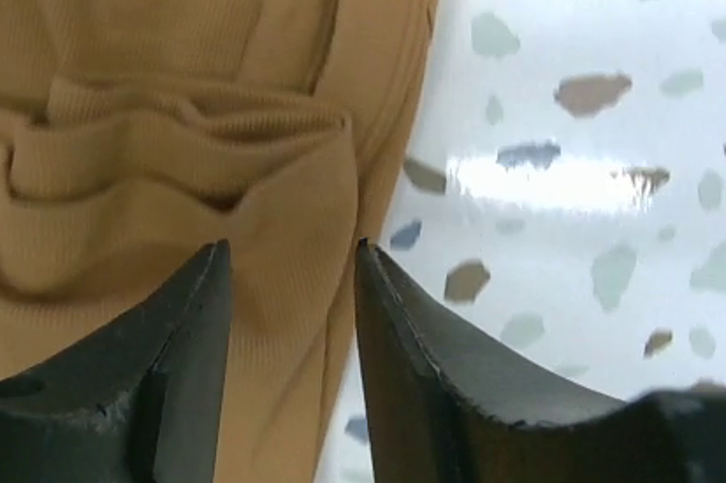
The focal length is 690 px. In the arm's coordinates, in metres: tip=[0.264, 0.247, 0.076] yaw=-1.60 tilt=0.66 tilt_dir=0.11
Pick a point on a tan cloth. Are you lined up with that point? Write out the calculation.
Tan cloth: at (78, 9)
Where the gripper would land if it went straight down: (308, 210)
Gap right in the picture ≈ -0.066 m
Gap up in the picture ≈ 0.055 m
Picture right, in the arm's axes = (cos(yaw), sin(yaw)) = (cos(-1.60), sin(-1.60)) = (-0.029, -1.000)
Picture up, in the arm's axes = (-sin(yaw), cos(yaw)) = (1.000, -0.029)
Move = gap right × picture right + gap up × picture up = -0.066 × (-0.029, -1.000) + 0.055 × (1.000, -0.029) = (0.057, 0.064) m
Goal = tip + move = (0.264, 0.247) + (0.057, 0.064) = (0.321, 0.311) m
Length of the move = √(0.057² + 0.064²) = 0.086 m
Lined up (within 0.02 m)? 0.086 ≥ 0.02, so no
